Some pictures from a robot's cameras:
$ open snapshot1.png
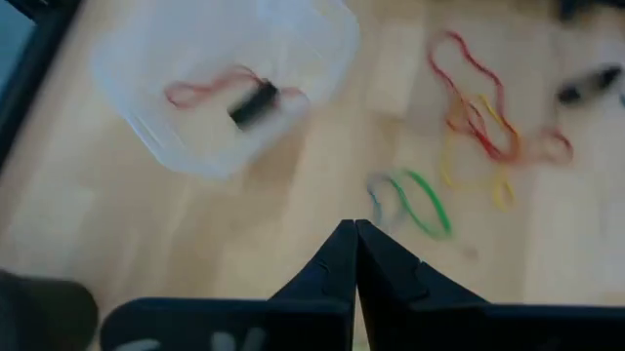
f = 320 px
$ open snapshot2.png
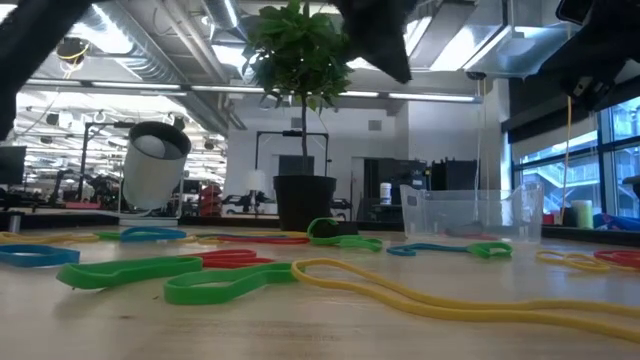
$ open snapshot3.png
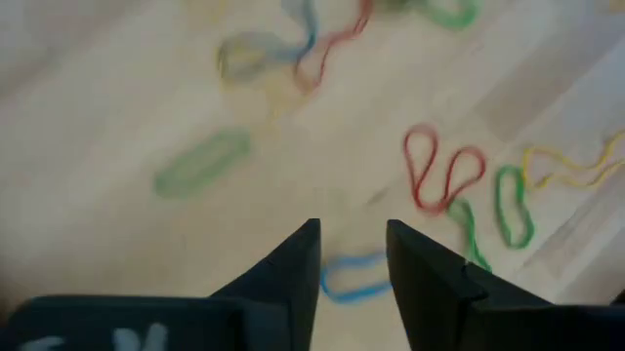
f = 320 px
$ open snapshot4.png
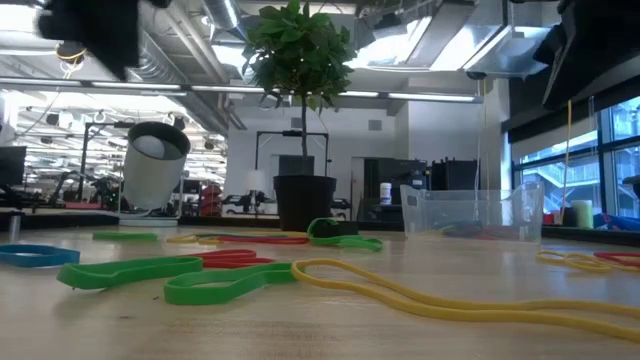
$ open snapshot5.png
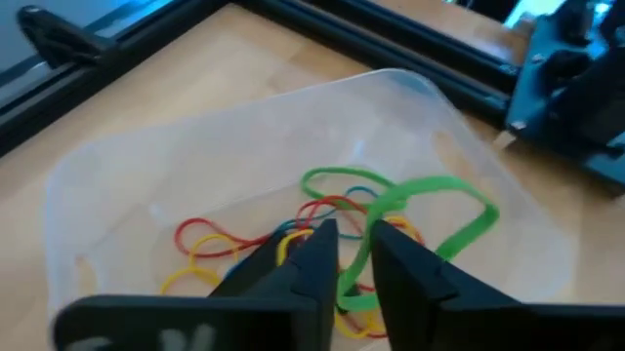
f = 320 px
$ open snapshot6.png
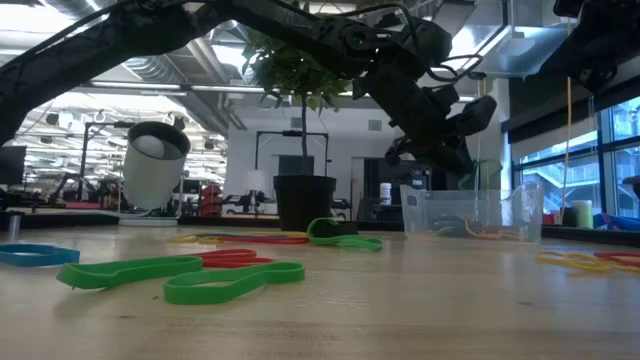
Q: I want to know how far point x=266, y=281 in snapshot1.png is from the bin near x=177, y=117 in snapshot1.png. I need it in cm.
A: About 18.8 cm.
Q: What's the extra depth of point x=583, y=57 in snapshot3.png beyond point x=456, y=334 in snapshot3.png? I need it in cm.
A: About 23.9 cm.
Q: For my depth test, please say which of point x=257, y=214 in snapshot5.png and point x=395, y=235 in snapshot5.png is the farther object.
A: Point x=257, y=214 in snapshot5.png.
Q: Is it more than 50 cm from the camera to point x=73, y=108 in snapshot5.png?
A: No.
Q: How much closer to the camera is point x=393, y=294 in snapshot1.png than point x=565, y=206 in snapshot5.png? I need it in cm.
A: 18.6 cm.
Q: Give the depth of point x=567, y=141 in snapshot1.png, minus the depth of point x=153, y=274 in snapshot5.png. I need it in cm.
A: 13.5 cm.
